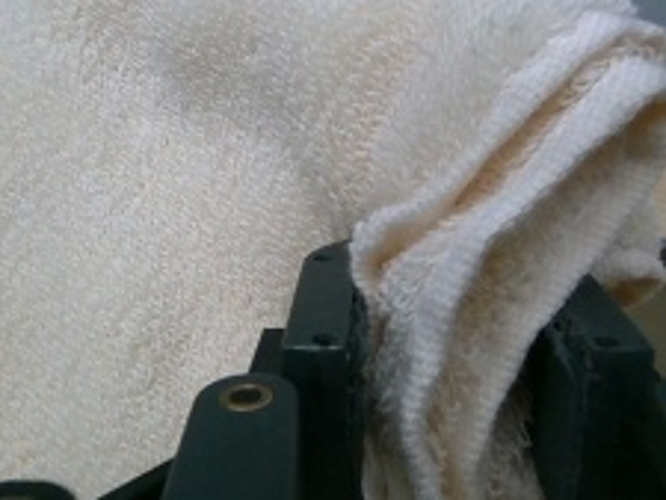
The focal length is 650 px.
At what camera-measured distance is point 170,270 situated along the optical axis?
0.421ft

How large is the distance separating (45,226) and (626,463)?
0.117m

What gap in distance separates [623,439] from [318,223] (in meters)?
0.061

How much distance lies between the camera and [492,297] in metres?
0.083

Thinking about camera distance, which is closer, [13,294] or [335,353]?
[335,353]

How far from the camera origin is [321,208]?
11.3 cm

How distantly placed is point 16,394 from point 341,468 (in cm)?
7.8

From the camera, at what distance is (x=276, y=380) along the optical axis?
73 millimetres

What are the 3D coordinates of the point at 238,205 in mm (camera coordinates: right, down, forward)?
(-18, -9, 125)

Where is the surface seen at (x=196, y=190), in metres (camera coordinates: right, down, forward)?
(-0.027, -0.012, 0.131)

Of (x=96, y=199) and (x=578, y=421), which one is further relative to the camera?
(x=96, y=199)

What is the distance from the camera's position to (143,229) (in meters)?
0.133

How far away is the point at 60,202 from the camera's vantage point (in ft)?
0.456

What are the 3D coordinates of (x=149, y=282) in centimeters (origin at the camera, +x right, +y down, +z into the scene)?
(-3.6, 0.6, 12.9)

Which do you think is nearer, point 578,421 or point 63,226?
point 578,421

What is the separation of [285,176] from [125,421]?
55 millimetres

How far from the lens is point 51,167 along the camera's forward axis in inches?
5.57

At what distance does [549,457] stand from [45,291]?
0.333 feet

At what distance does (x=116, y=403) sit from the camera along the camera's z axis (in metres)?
0.124

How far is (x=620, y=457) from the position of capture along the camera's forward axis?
7.3cm

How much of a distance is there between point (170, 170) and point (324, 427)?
7.6cm
